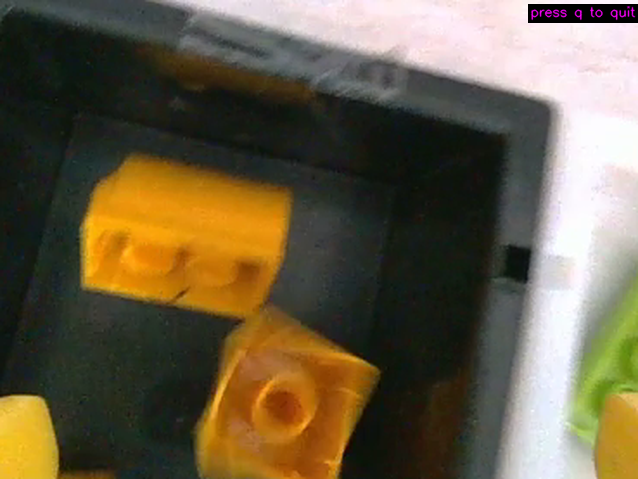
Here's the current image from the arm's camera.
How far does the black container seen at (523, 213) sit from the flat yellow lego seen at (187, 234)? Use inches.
3.2

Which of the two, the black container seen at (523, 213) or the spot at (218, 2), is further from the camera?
spot at (218, 2)

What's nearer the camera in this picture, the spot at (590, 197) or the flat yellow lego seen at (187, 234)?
spot at (590, 197)

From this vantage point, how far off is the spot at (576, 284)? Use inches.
5.4

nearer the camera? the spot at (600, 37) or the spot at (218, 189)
spot at (218, 189)

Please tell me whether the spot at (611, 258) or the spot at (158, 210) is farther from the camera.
spot at (611, 258)

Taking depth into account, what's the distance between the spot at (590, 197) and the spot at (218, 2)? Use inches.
5.1

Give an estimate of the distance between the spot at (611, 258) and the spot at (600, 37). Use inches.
3.0

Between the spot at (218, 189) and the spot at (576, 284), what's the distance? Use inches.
3.5

